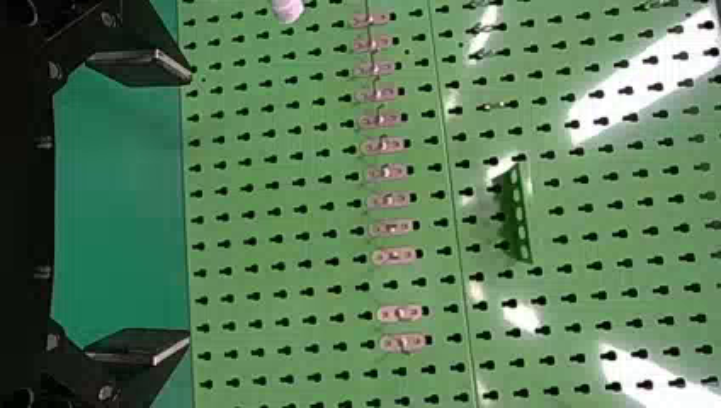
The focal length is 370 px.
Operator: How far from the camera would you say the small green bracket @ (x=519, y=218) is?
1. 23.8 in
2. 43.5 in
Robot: 1
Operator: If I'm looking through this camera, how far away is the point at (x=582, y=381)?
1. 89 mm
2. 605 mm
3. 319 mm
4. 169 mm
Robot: 2
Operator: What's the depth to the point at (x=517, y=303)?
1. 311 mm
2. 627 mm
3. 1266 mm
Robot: 2
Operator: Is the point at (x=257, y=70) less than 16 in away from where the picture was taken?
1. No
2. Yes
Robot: 1
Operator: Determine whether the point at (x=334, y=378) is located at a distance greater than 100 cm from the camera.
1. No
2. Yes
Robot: 1
